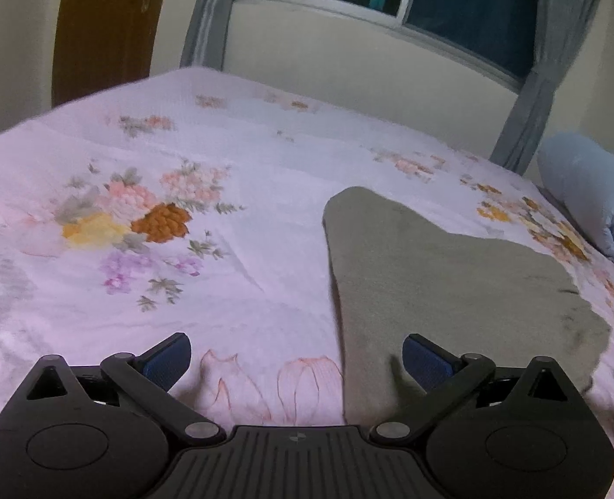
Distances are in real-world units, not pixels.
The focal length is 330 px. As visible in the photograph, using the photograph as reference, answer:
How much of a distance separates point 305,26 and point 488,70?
987 millimetres

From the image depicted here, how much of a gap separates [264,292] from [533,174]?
5.981ft

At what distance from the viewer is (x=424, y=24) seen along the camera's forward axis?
4.327ft

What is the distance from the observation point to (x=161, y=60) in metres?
1.433

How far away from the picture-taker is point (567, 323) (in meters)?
0.235

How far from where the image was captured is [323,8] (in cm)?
131.1

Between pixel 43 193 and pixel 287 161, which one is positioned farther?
pixel 287 161

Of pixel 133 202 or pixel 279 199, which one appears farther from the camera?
pixel 279 199

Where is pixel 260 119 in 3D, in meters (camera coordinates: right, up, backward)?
(-0.100, 0.286, -0.673)

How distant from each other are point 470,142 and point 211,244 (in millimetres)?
1702

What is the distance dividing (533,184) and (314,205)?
1.257m

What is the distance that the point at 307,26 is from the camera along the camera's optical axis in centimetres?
134.2

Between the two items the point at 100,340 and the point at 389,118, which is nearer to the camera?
the point at 100,340

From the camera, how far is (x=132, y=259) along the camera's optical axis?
245mm

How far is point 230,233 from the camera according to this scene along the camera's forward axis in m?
0.309

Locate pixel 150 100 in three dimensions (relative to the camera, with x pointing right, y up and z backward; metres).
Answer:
(-0.346, 0.335, -0.614)

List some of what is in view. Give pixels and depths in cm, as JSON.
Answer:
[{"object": "floral-sheeted bed", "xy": [80, 305], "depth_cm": 18.9}]

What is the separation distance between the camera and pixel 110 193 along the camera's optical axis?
31.1cm
